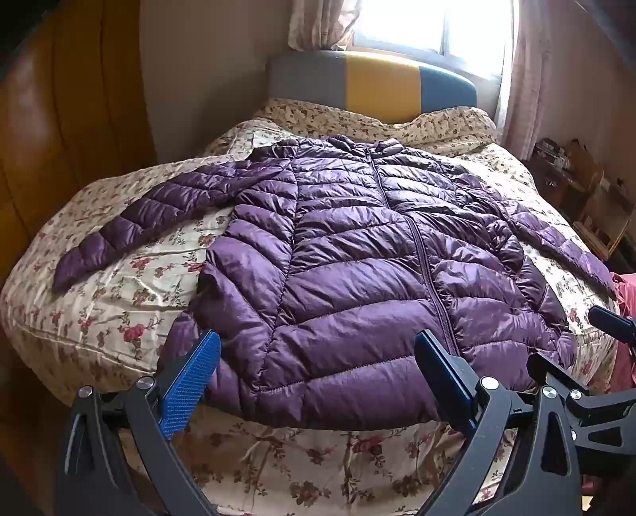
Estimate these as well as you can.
For this photo, is the floral-quilted bed at (119, 301) or the spot at (323, 328) closer to the camera?
the spot at (323, 328)

From where the camera stands, is the spot at (195, 244) or the purple quilted puffer jacket at (357, 246) closer?
the purple quilted puffer jacket at (357, 246)

Taking the spot at (332, 169) as the closer one, how much farther is the spot at (468, 148), in millimetres?
around 526 millimeters

How far into the scene is the spot at (497, 118), counting from the camera, in millimetres?
around 1015 millimeters

Can you tell how far the spot at (193, 139) is from the camera, in millimetres?
around 1331 millimeters

Tell me how far it is between the floral-quilted bed at (119, 301) and the purple quilted puffer jacket at (357, 246). Give it in millimetres.
around 294 millimeters

Camera distance of the spot at (450, 239), in millimetres?
around 271 millimeters

Estimate the true distance between the spot at (497, 118) and the spot at (195, 244). Give it in millimetres.
around 1714 millimeters

